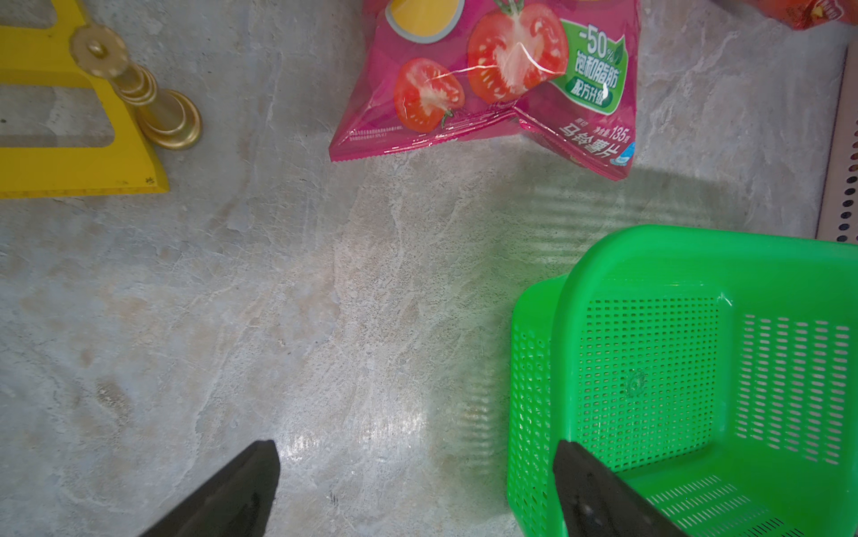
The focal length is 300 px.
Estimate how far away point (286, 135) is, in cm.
19.7
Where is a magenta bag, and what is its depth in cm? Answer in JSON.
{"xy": [475, 70], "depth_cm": 15.0}
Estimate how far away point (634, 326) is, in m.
0.302
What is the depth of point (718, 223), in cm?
34.3
